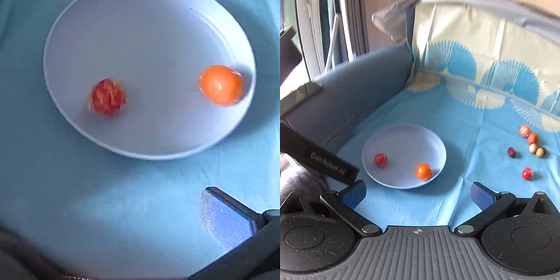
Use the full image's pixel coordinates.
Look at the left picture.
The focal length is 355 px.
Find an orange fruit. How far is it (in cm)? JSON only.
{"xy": [221, 84], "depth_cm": 29.5}
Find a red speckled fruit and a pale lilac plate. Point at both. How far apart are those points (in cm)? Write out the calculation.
Red speckled fruit: at (108, 96), depth: about 30.2 cm
Pale lilac plate: at (144, 14), depth: about 36.1 cm
Gap across the image: about 9.8 cm
Depth gap = 36.1 - 30.2 = 5.9 cm
Total distance = sqrt(gap across the image^2 + depth gap^2) = sqrt(9.8^2 + 5.9^2) = 11.4 cm
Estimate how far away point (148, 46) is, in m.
0.348
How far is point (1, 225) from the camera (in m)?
0.280
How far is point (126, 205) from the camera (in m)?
0.288
